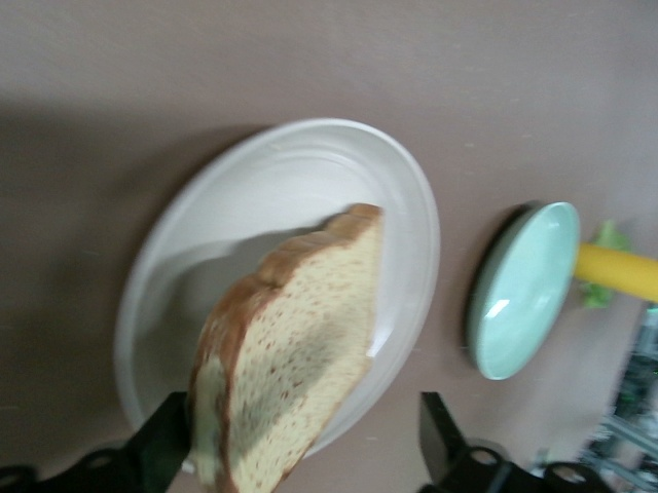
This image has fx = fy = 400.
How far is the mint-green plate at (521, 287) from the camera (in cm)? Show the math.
Physical span ≈ 19.2 cm
Edge pixels: (487, 377), (553, 203)
Span in pixels = √((553 − 487)² + (377 − 203)²) = 186 px
Distance from the camera = focal length × physical span ÷ span in pixels = 400 × 19.2 ÷ 186 = 41.3 cm
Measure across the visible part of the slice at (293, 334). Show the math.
Physical span ≈ 14.4 cm
Edge pixels: (196, 465), (380, 218)
Span in pixels = √((380 − 196)² + (465 − 218)²) = 308 px
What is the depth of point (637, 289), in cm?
47.6
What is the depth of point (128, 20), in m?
0.146
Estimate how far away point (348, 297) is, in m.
0.193
